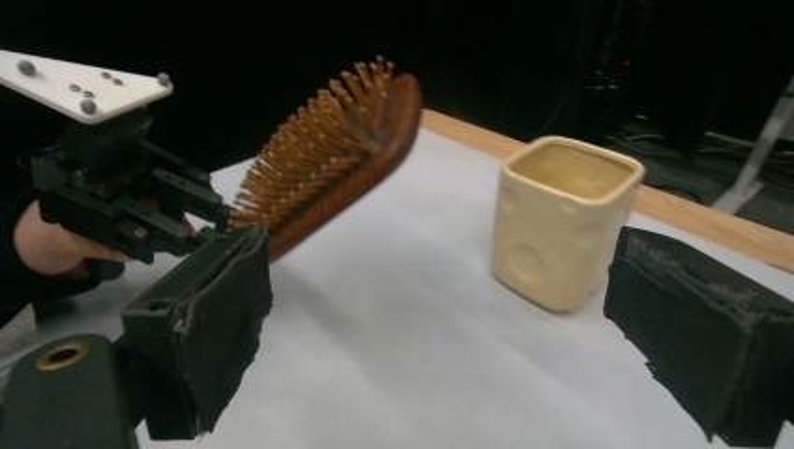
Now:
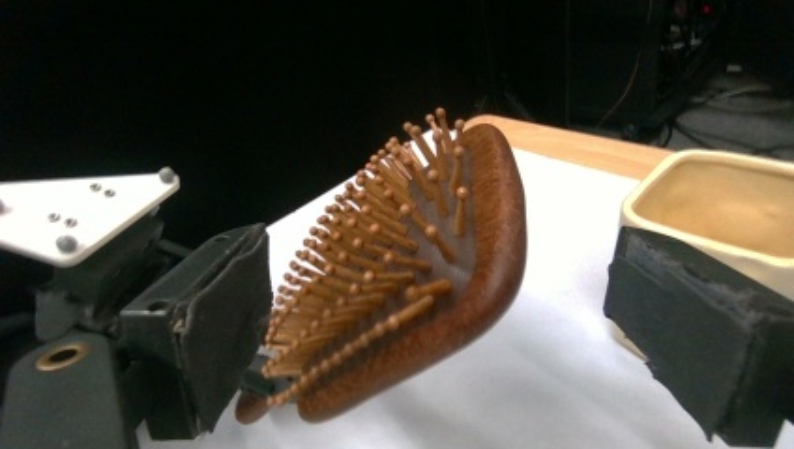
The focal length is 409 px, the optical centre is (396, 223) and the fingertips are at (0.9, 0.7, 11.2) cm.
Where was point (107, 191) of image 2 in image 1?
[116, 79]
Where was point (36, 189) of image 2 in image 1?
[60, 66]
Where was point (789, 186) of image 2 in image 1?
[608, 167]
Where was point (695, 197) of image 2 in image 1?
[558, 174]
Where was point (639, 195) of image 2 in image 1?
[515, 158]
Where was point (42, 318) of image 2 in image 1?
[38, 176]
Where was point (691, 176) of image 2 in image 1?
[556, 157]
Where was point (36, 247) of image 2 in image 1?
[63, 104]
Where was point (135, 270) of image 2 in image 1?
[123, 152]
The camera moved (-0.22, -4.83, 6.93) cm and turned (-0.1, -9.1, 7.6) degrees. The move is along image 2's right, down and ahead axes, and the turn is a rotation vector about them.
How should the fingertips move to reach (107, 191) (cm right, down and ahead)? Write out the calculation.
Match in image 1: (116, 79)
Lens distortion: small
Without the rotation = (116, 79) rotated by (0.1, 9.1, -7.6) degrees = (188, 122)
Parallax in x = 188 − 107 = 81 px
Pixels from centre = 188 − 396 = -208 px
Depth = (focal length × move right − pixels from centre × move ahead) / parallax = (409 × (-0.22) − (-208) × 6.93) / 81 = (-89.98 − (-1441.44)) / 81 = 1351.46 / 81 = 16.7 cm
Right of the camera = (x − centre x) × depth / focal length = (107 − 396) × 16.7 / 409 = -11.8 cm
Down from the camera = (y − centre y) × depth / focal length = (191 − 223) × 16.7 / 409 = -1.3 cm
From the fingertips = (right, down, depth) − fingertips = (-11.8, -1.3, 16.7) − (0.9, 0.7, 11.2) = (-12.7, -2.0, 5.5) cm
Would closing now pinch that exact spot? no
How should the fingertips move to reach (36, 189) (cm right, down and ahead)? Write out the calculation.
Match in image 1: (60, 66)
Lens distortion: small
Without the rotation = (60, 66) rotated by (0.1, 9.1, -7.6) degrees = (142, 119)
Parallax in x = 142 − 36 = 106 px
Pixels from centre = 142 − 396 = -254 px
Depth = (focal length × move right − pixels from centre × move ahead) / parallax = (409 × (-0.22) − (-254) × 6.93) / 106 = (-89.98 − (-1760.22)) / 106 = 1670.24 / 106 = 15.8 cm
Right of the camera ≈ -14.1 cm
Down from the camera ≈ -1.3 cm
From the fingertips = (right, down, depth) − fingertips = (-14.1, -1.3, 15.8) − (0.9, 0.7, 11.2) = (-15.0, -2.0, 4.6) cm
Would closing now pinch that exact spot? no
